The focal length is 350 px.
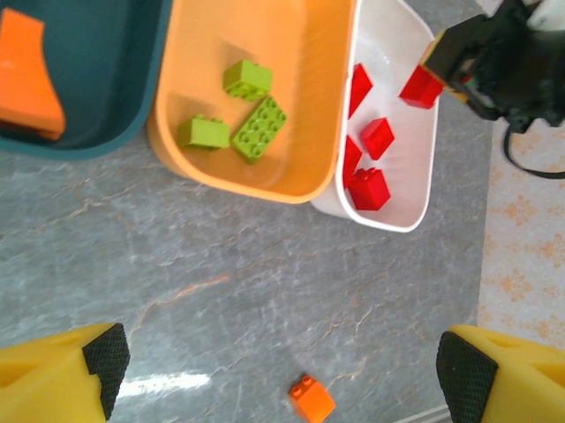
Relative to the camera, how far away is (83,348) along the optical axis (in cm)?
7.4

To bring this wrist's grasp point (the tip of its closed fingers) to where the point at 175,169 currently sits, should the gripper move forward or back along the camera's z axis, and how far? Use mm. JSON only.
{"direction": "forward", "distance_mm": 163}

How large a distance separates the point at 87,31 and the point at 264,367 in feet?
1.08

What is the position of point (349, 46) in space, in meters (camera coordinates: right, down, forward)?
(0.066, -0.154, 0.319)

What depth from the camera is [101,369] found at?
0.08 m

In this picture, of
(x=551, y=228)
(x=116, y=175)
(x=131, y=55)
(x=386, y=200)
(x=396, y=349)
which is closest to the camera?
(x=131, y=55)

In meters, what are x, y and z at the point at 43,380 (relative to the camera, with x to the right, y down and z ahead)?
(-0.043, 0.030, 0.062)

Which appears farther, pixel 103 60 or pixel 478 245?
pixel 478 245

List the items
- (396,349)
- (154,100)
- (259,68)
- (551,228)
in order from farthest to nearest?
1. (551,228)
2. (396,349)
3. (259,68)
4. (154,100)

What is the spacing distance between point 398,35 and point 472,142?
0.29m

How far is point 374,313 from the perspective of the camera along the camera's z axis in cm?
45.3

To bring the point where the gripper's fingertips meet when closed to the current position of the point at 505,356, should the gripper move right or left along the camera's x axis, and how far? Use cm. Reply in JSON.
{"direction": "right", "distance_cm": 4.5}

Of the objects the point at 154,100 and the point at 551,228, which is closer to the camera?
the point at 154,100

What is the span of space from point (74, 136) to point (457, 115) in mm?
569

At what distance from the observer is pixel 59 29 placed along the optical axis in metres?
0.24

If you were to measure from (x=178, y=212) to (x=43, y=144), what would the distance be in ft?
0.35

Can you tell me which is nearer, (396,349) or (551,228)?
(396,349)

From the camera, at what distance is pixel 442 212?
21.74 inches

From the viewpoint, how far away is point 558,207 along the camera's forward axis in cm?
61.4

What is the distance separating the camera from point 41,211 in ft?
0.78

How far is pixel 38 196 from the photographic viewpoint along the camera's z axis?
0.24m

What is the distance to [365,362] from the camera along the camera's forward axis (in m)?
0.45

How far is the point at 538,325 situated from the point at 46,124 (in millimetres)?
765

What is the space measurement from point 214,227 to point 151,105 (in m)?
0.13

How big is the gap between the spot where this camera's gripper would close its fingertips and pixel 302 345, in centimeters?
30.8

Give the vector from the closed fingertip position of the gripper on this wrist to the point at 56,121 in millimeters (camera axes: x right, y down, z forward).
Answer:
(-137, -91, 118)

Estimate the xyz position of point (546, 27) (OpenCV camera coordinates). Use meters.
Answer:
(0.201, -0.139, 0.259)
